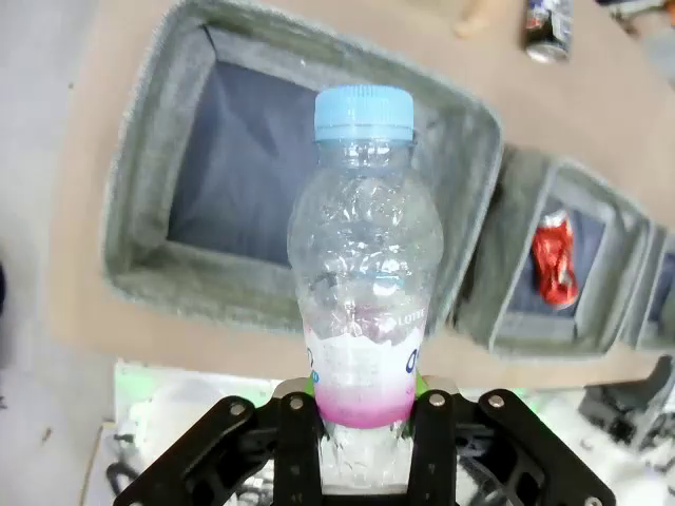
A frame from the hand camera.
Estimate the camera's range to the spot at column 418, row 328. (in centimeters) Approx. 10.3 cm
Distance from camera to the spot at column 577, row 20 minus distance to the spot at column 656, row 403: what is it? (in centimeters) Approx. -83.7 cm
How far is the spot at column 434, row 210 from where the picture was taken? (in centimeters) Approx. 10.2 cm
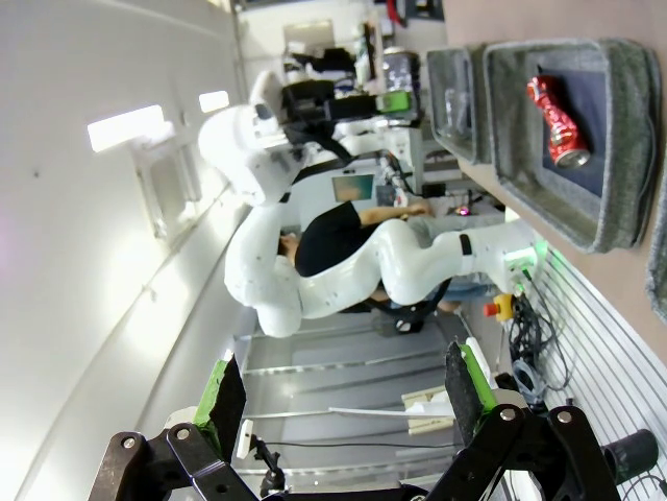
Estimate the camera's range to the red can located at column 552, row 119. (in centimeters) Approx. 40.5 cm
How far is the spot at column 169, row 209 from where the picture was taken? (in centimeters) Approx. 286.4 cm
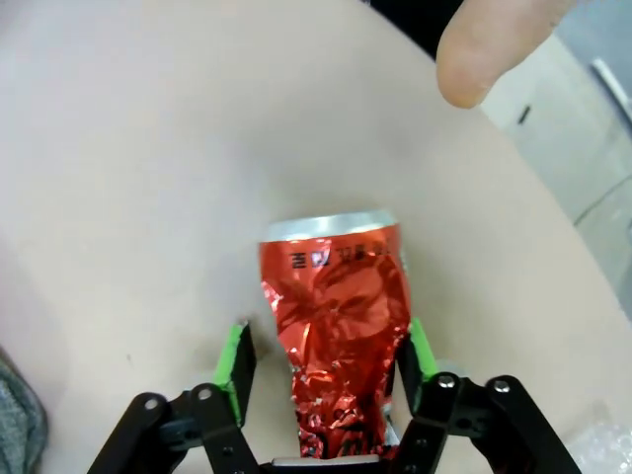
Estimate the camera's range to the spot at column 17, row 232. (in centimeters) Approx. 14.9 cm
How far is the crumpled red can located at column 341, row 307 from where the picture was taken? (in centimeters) Approx. 11.2 cm
